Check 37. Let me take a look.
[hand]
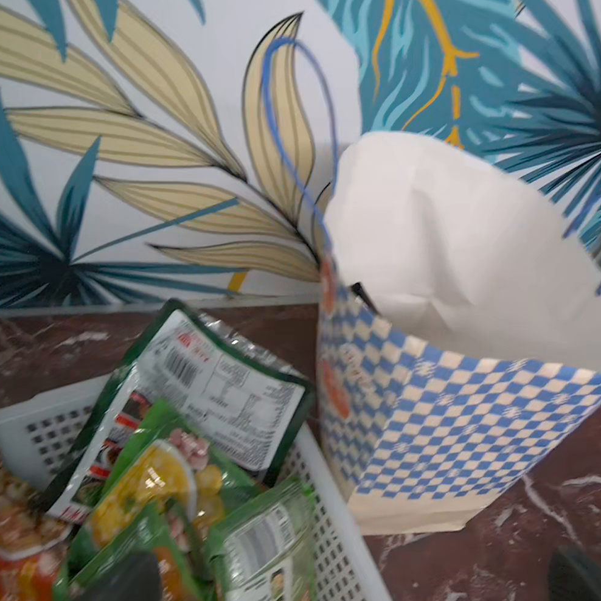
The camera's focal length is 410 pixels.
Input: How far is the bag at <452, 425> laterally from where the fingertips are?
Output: 2.9 inches to the right
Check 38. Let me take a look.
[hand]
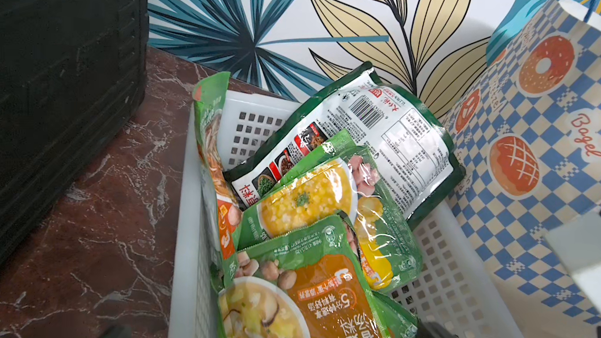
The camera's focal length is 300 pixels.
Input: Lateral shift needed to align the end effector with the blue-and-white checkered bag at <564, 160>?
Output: 8.7 inches to the right
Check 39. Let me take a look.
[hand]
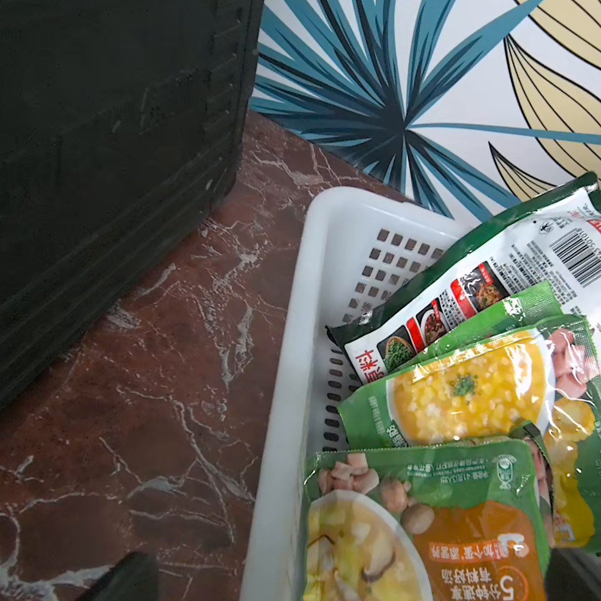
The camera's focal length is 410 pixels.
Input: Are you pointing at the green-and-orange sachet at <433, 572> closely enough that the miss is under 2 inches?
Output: no
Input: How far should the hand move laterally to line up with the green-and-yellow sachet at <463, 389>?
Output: 2.6 inches to the right
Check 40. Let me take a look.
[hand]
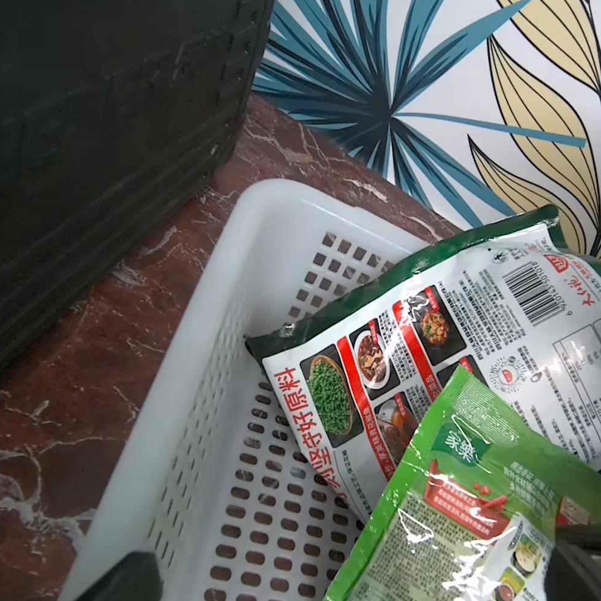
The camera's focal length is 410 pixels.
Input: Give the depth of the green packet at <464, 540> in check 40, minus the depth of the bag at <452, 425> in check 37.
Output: -3.9 inches
